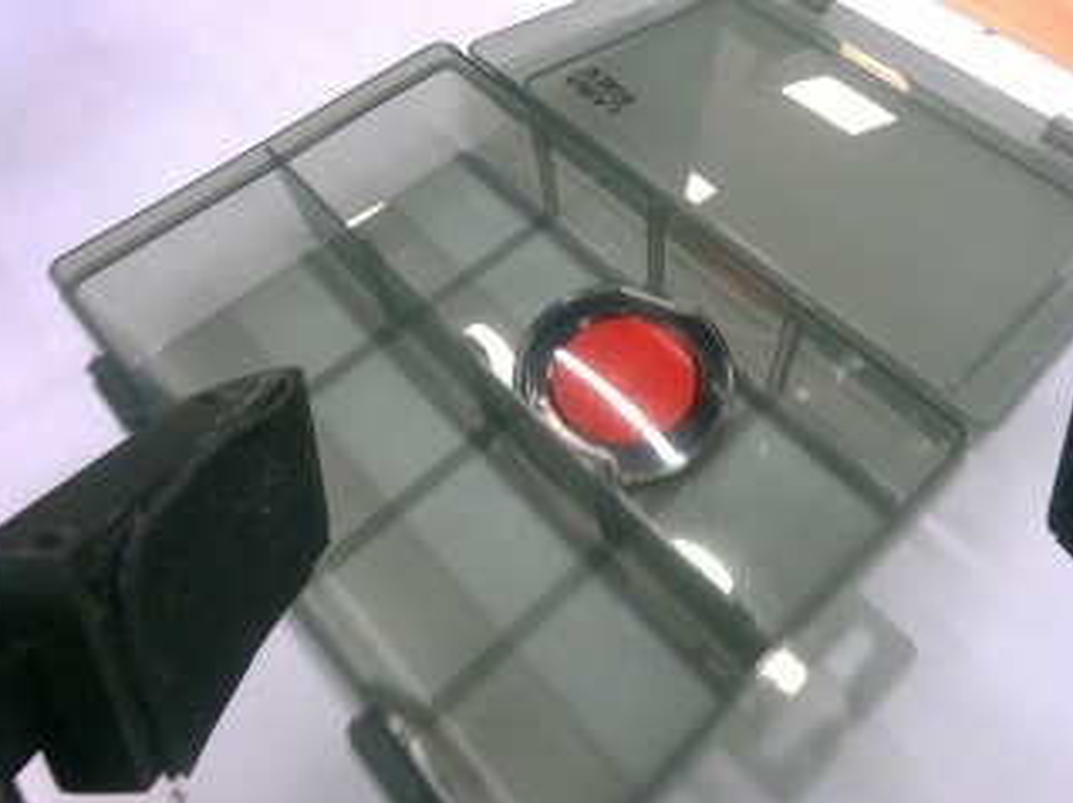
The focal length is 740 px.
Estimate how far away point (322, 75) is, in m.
0.287
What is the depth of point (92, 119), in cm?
27.8
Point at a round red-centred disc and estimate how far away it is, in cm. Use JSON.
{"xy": [625, 376], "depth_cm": 20.8}
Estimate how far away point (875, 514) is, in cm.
19.3
